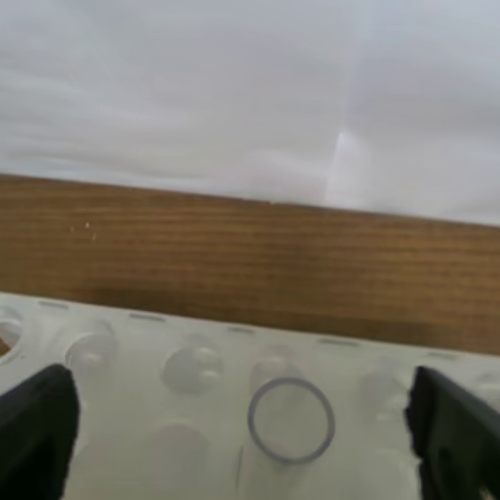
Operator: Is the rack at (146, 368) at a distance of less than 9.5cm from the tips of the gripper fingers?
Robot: yes
